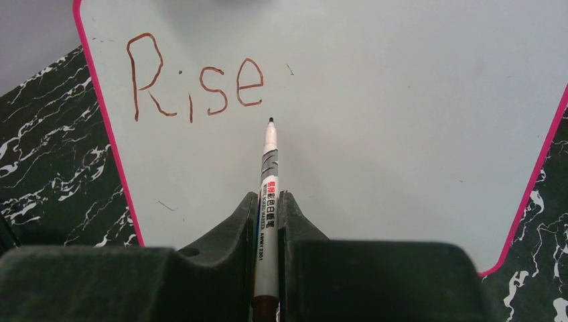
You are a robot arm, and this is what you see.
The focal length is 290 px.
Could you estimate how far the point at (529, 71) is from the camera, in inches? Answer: Maybe 9.1 in.
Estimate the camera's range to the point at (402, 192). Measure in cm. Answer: About 28.5 cm from the camera.
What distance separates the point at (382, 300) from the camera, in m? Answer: Looks like 0.030 m.
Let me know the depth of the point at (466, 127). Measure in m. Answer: Close to 0.254 m.
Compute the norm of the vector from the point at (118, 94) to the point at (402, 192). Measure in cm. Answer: Just about 28.9 cm.
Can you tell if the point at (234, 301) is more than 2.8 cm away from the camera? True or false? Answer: True.
